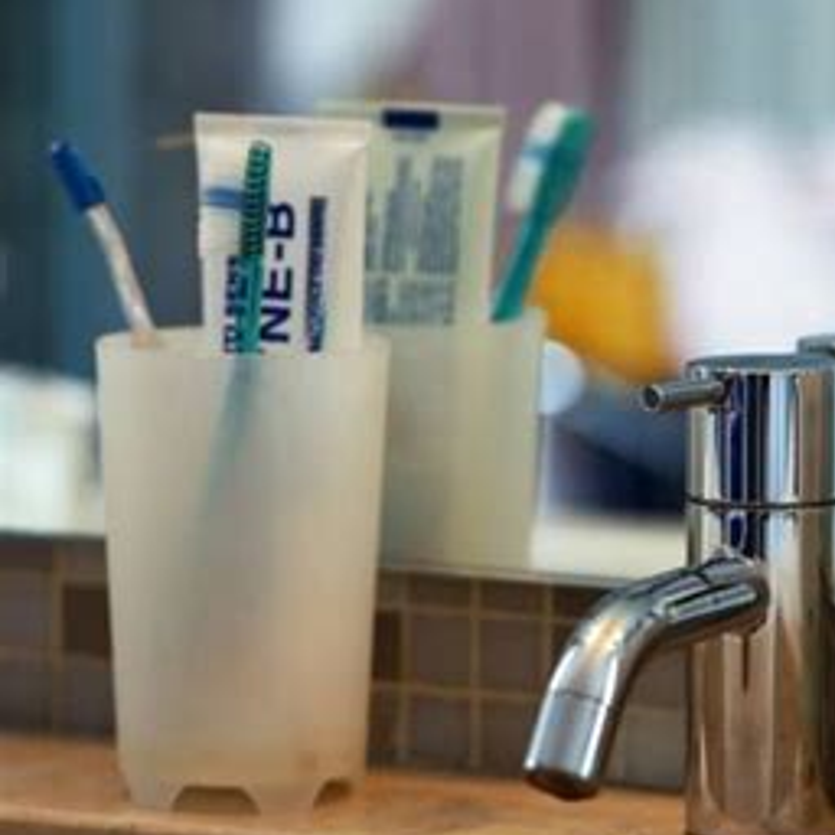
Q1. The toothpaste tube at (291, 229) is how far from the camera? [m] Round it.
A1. 1.07 m

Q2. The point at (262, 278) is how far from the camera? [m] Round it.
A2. 1.08 m

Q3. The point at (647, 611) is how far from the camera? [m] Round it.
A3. 1.01 m

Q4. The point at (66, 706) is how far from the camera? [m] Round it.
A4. 1.19 m

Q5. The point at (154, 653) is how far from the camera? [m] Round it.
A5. 1.10 m

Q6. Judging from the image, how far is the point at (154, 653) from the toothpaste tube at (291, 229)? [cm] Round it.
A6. 11 cm

